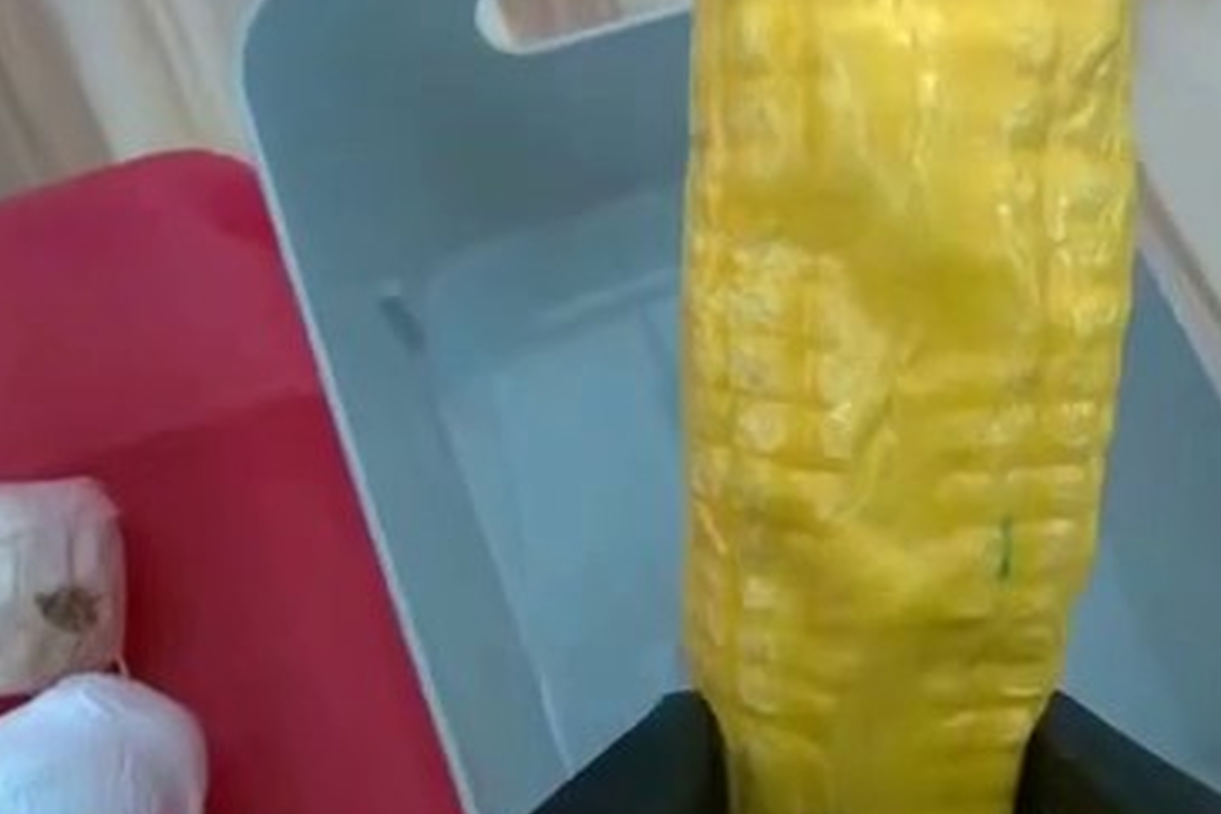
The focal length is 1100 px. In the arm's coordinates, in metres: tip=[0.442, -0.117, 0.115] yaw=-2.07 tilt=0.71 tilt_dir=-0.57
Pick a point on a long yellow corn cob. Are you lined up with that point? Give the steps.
Long yellow corn cob: at (909, 418)
Going straight down, the gripper lands at: (863, 746)
Error right in the image ≈ 0.000 m
Error up in the image ≈ 0.019 m
Image right, in the arm's axes = (cos(yaw), sin(yaw)) = (cos(-2.07), sin(-2.07)) = (-0.479, -0.878)
Image up, in the arm's axes = (-sin(yaw), cos(yaw)) = (0.878, -0.479)
Move = error right × image right + error up × image up = 0.000 × (-0.479, -0.878) + 0.019 × (0.878, -0.479) = (0.017, -0.009) m
New position = tip + move = (0.442, -0.117) + (0.017, -0.009) = (0.459, -0.126) m
Length of the move = √(0.017² + (-0.009)²) = 0.019 m
Lined up (within 0.02 m)? 0.019 < 0.02, so yes
